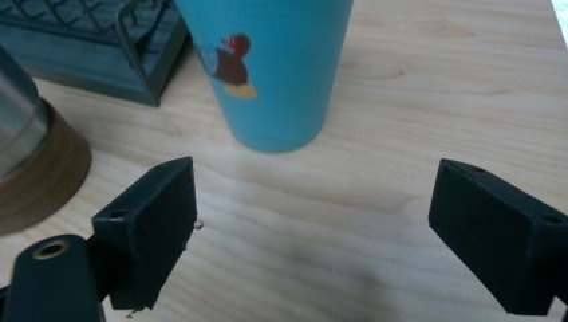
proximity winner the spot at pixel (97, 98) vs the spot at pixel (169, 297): The spot at pixel (169, 297).
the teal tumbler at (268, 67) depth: 11.1 centimetres.
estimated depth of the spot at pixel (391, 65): 20.4 centimetres.
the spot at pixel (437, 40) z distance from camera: 21.8 centimetres.
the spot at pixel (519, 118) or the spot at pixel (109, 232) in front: The spot at pixel (109, 232).
